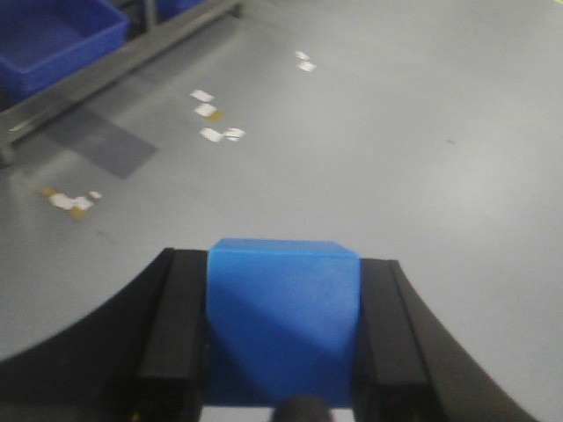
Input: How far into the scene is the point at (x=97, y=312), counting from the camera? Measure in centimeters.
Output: 8.5
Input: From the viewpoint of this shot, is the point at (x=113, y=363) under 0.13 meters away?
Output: yes
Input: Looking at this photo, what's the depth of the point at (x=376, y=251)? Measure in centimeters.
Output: 111.7
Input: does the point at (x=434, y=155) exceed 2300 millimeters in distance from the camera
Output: no
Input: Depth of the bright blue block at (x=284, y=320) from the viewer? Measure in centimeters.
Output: 10.0
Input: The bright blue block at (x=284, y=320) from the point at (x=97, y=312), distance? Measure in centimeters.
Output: 4.0
